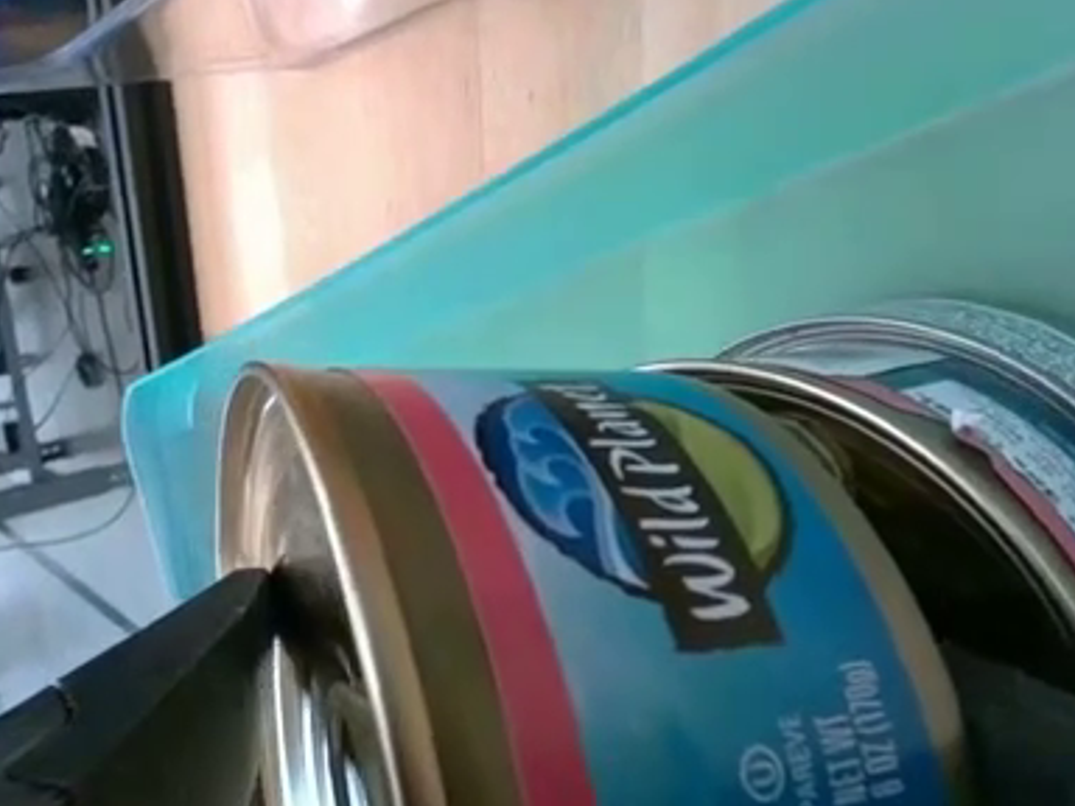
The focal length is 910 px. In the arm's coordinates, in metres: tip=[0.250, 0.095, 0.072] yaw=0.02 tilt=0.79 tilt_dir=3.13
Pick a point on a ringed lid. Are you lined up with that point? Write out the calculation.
Ringed lid: pixel (320, 740)
Going straight down, the gripper lands at: (508, 598)
Gap right in the image ≈ -0.004 m
Gap up in the image ≈ -0.009 m
Image right, in the arm's axes = (cos(yaw), sin(yaw)) = (cos(0.02), sin(0.02)) = (1.000, 0.020)
Image up, in the arm's axes = (-sin(yaw), cos(yaw)) = (-0.020, 1.000)
Move = gap right × image right + gap up × image up = -0.004 × (1.000, 0.020) + (-0.009) × (-0.020, 1.000) = (-0.004, -0.009) m
New position = tip + move = (0.250, 0.095) + (-0.004, -0.009) = (0.246, 0.086) m
Length of the move = √((-0.004)² + (-0.009)²) = 0.010 m
Lined up (within 0.02 m)? 0.010 < 0.02, so yes
